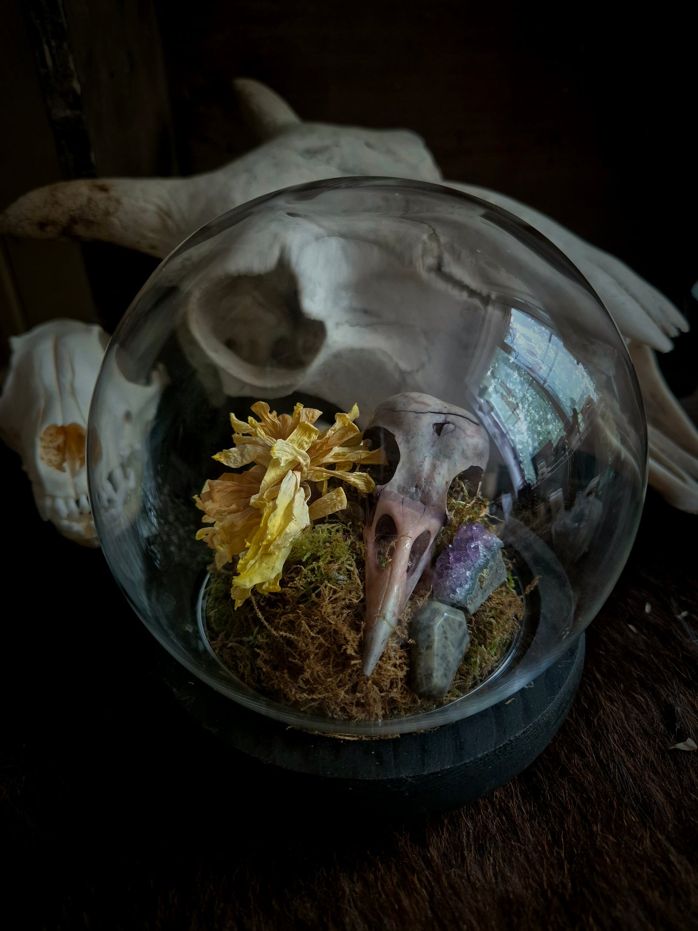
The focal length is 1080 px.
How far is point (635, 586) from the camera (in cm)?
32.3
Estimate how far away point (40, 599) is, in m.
0.322
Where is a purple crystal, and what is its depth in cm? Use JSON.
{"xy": [469, 568], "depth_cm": 24.4}
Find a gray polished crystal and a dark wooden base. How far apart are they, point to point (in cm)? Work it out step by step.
Gray polished crystal: at (437, 647), depth ≈ 23.3 cm
Dark wooden base: at (394, 758), depth ≈ 23.7 cm
Gap across the image ≈ 2.7 cm
Depth gap = 23.7 − 23.3 = 0.4 cm
Total distance = √(gap across the image² + depth gap²) = √(2.7² + 0.4²) = 2.7 cm
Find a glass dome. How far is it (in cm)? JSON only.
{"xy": [371, 345], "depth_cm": 27.0}
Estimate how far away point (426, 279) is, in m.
0.256
